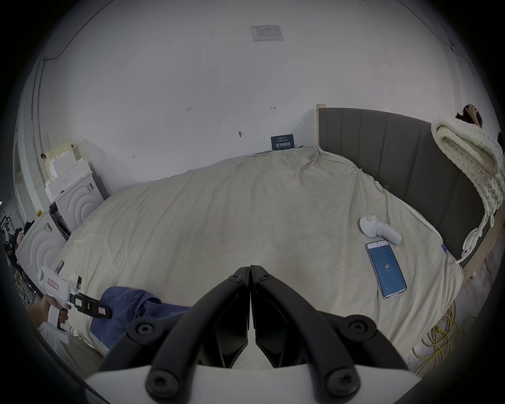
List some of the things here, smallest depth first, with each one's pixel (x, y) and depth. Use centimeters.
white VR controller: [370, 225]; 31.4 cm
dark blue sign: [283, 142]; 109.0 cm

